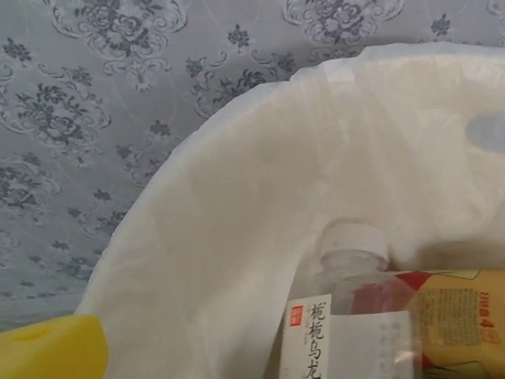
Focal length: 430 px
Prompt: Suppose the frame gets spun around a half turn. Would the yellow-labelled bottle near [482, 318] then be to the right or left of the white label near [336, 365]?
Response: left

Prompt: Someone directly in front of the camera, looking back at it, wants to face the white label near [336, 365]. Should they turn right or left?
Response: left

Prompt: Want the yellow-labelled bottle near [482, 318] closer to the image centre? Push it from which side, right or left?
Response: right

